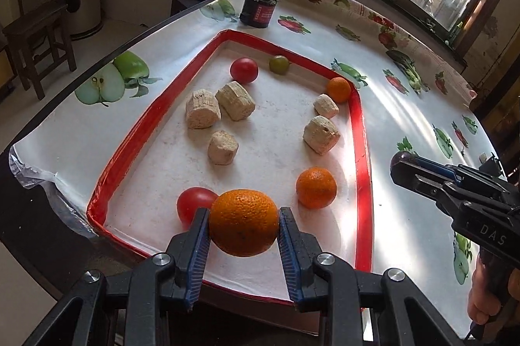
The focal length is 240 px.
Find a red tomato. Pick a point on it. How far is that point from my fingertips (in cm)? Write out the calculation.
Where the fingertips would meet: pixel (242, 214), depth ~ 13.1 cm
Red tomato: pixel (245, 70), depth ~ 26.3 cm
Forward = object depth - fingertip depth = 26.3 - 13.1 = 13.2 cm
Right of the fingertips ~ 0.3 cm
Down from the fingertips ~ -12.9 cm
Total distance = sqrt(forward**2 + right**2 + down**2) = sqrt(13.2**2 + 0.3**2 + (-12.9)**2) = 18.5 cm
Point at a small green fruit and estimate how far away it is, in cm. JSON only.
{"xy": [279, 63], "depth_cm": 30.5}
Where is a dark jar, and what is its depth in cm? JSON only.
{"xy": [260, 4], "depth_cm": 36.5}
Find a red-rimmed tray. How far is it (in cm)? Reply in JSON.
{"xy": [161, 159], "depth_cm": 19.0}
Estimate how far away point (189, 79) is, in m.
0.239
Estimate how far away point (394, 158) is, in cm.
16.7
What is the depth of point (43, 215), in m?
0.136
